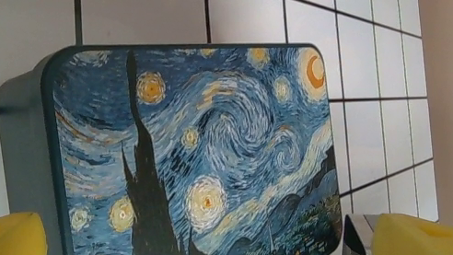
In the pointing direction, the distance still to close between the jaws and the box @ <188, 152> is 0.056 m.
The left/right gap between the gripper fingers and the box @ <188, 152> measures 0.008 m to the left.
